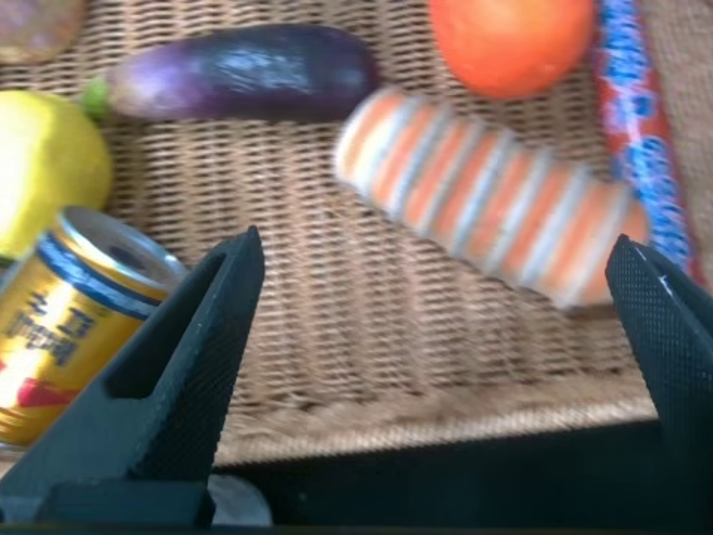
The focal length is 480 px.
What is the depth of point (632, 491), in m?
0.222
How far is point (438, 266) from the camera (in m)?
0.247
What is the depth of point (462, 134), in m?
0.215
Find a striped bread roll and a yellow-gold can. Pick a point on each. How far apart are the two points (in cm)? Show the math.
Striped bread roll: at (516, 210), depth ≈ 20.5 cm
Yellow-gold can: at (73, 299), depth ≈ 18.6 cm
Offset in the image plane ≈ 18.0 cm
Depth offset = 20.5 - 18.6 = 1.9 cm
Distance = √(offset in the image plane² + depth offset²) = √(18.0² + 1.9²) = 18.1 cm
